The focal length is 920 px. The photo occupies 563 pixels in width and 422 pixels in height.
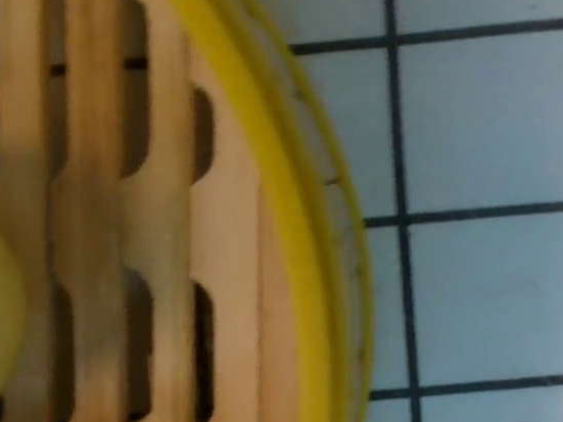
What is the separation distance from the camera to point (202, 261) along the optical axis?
0.610ft

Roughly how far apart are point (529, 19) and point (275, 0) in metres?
0.06

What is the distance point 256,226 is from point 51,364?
0.05 metres

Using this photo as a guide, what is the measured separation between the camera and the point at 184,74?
189 millimetres

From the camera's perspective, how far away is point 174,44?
18.8 cm

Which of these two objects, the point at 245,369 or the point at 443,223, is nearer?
the point at 245,369

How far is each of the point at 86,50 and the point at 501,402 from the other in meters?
0.12

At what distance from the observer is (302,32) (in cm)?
20.5

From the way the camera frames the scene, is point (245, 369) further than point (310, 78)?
No

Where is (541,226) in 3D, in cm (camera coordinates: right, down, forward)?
(5.8, 0.3, 20.2)

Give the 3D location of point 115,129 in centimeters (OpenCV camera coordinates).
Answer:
(-3.3, -1.6, 19.1)

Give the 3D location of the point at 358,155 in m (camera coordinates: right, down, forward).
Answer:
(0.017, -0.012, 0.205)

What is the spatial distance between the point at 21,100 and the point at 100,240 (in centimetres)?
3.2

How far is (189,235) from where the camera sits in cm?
18.7

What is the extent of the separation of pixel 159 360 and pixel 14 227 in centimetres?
3.8

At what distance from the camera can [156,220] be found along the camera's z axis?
188mm

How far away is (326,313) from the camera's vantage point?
15.0cm

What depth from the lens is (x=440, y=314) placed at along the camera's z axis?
206 mm

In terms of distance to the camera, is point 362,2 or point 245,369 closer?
point 245,369

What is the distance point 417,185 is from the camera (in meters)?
0.20

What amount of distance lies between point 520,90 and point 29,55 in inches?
4.02
